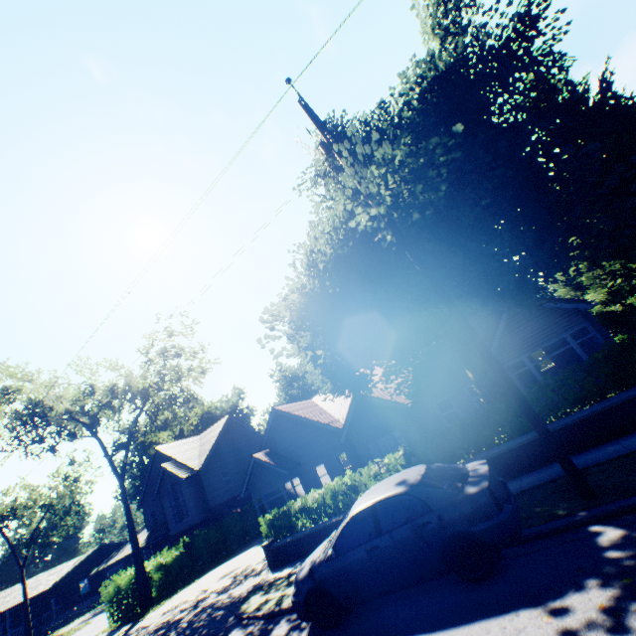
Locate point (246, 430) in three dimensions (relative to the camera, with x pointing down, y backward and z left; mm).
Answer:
(12835, -36188, 8086)

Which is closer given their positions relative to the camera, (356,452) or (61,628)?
(356,452)

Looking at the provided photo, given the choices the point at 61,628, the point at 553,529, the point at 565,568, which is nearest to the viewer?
the point at 565,568

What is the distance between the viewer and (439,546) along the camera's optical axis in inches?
209

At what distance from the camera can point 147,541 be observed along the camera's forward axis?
30562 millimetres

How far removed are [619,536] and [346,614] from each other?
16.0ft

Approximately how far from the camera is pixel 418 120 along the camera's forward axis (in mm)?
10766

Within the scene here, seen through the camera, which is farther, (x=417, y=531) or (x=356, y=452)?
(x=356, y=452)

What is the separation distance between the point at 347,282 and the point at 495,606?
7.35 m

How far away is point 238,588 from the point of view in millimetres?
12086

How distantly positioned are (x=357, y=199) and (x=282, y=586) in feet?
36.7

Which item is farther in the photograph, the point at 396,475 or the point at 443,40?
the point at 443,40

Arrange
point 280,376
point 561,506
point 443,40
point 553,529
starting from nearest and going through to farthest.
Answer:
1. point 553,529
2. point 561,506
3. point 443,40
4. point 280,376

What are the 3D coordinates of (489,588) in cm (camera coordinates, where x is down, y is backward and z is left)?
(404, -475, -256)

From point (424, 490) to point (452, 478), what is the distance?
24.3 inches

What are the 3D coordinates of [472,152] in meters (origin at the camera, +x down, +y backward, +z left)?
(-3.49, -6.70, -3.26)

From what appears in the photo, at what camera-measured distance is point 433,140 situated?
639 cm

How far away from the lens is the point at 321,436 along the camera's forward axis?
23.0 metres

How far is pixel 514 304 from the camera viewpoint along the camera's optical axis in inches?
354

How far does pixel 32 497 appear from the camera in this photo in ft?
138

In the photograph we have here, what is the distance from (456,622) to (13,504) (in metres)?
51.9

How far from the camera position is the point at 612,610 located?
3.38m

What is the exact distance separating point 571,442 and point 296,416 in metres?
18.3
